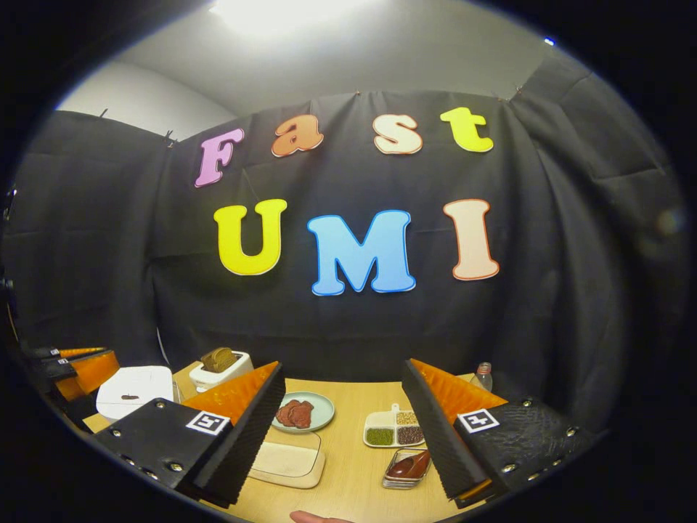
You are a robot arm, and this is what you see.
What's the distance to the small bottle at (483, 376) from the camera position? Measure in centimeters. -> About 43.9 centimeters from the camera.
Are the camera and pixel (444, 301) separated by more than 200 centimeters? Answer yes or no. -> no
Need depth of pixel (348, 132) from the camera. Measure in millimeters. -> Approximately 863 millimeters.
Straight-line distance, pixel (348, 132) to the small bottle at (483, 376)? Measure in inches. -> The distance is about 42.5 inches.
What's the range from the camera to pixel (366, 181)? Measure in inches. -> The camera is 33.1 inches from pixel (366, 181).
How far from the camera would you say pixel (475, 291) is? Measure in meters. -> Approximately 0.773 meters.
